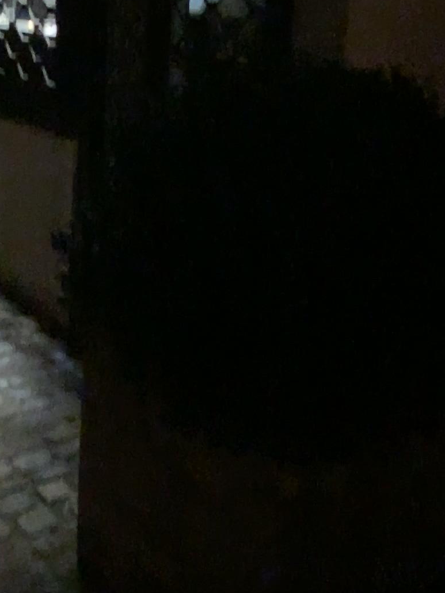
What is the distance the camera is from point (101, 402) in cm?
170

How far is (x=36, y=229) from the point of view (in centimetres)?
313

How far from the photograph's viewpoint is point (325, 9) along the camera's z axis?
208 cm

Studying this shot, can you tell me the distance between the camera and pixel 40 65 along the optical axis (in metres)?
3.01

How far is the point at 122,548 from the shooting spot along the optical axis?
180 cm
